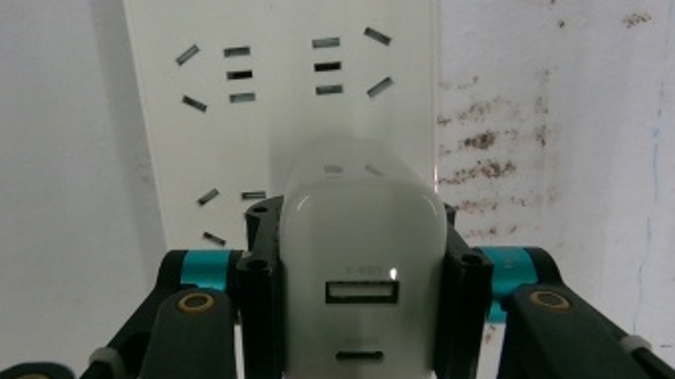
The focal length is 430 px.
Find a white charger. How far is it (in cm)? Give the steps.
Location: (364, 221)
Endpoints: (284, 280), (439, 280)
Span in pixels = 439 - 284 = 155 px
True span ≈ 3.0 cm
Distance = focal length · true span / span in pixels = 430 · 3.0 / 155 = 8.3 cm
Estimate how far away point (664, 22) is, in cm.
13.9
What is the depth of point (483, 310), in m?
0.080
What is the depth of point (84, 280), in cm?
17.7
